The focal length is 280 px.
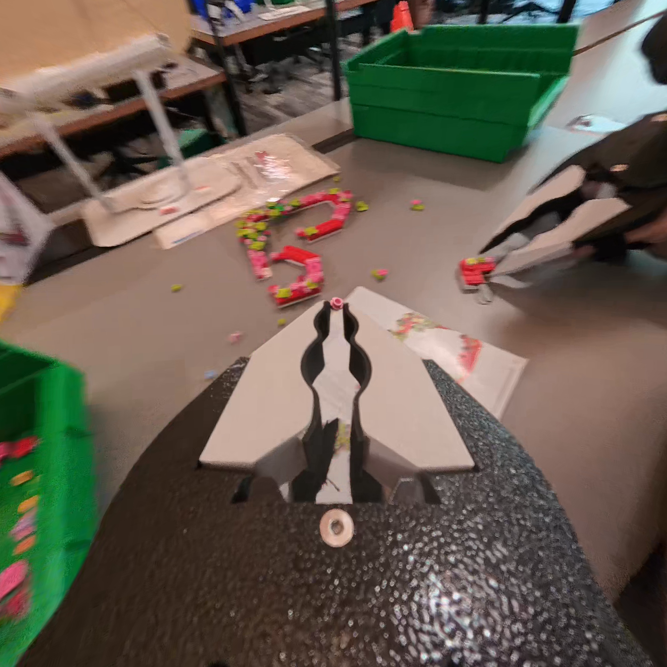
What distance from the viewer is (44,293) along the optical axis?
0.358 metres

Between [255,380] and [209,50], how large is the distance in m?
2.217

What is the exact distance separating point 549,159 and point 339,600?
0.560 metres

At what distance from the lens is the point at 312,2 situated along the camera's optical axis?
145.6cm

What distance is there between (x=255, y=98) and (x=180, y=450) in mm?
4097

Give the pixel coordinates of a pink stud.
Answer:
[336, 303]

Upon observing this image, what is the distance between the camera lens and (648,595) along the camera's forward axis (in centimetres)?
15.6

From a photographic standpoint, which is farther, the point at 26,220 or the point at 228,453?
the point at 26,220

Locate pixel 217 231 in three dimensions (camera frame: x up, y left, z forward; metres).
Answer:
(0.144, 0.163, 0.395)

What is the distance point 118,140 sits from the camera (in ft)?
4.286

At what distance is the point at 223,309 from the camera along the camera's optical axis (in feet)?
1.020

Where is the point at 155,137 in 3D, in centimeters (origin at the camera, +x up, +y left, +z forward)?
(165.7, 151.0, 236.8)

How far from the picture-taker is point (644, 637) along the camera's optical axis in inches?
5.87

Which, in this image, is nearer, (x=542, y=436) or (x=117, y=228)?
(x=542, y=436)

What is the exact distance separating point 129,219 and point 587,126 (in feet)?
2.516

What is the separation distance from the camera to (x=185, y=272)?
1.159 ft

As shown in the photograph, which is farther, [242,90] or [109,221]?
[242,90]

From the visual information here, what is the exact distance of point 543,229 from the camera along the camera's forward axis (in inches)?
11.37
